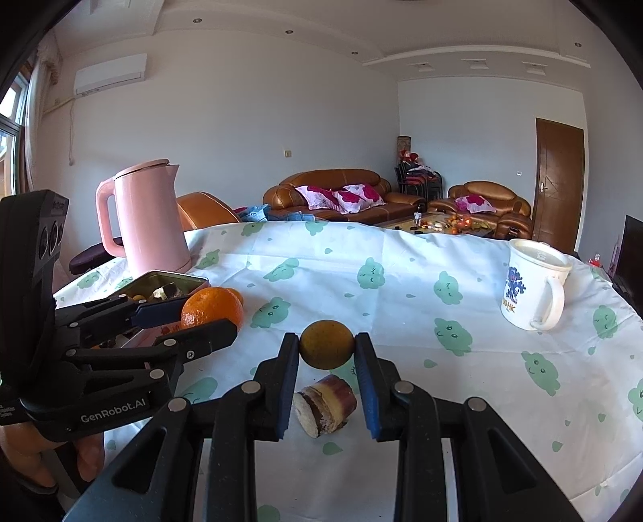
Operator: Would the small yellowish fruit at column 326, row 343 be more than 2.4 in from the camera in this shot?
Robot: Yes
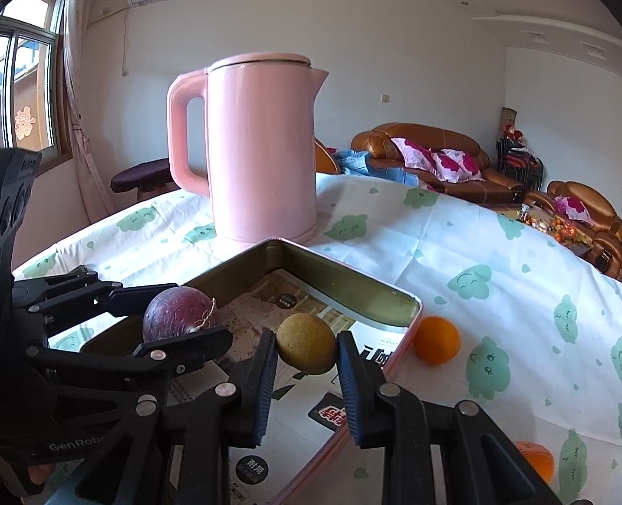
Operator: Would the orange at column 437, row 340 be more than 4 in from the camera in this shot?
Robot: Yes
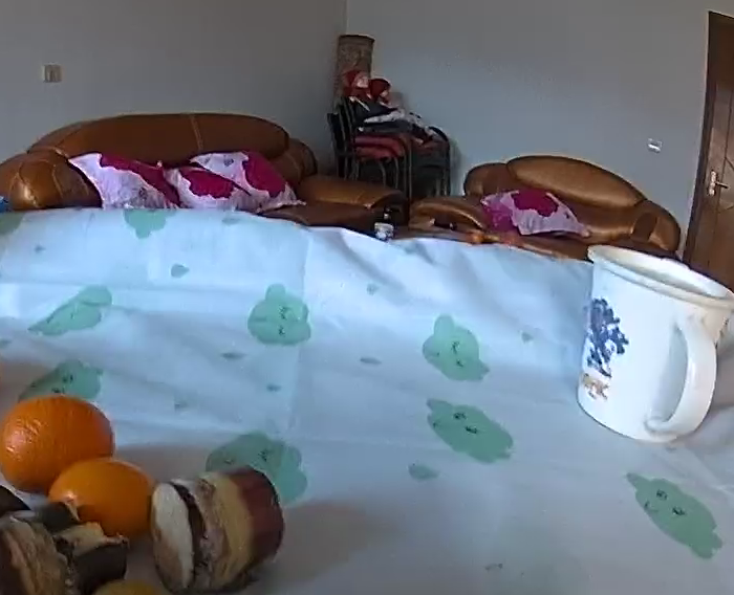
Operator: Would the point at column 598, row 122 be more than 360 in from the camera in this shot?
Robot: No
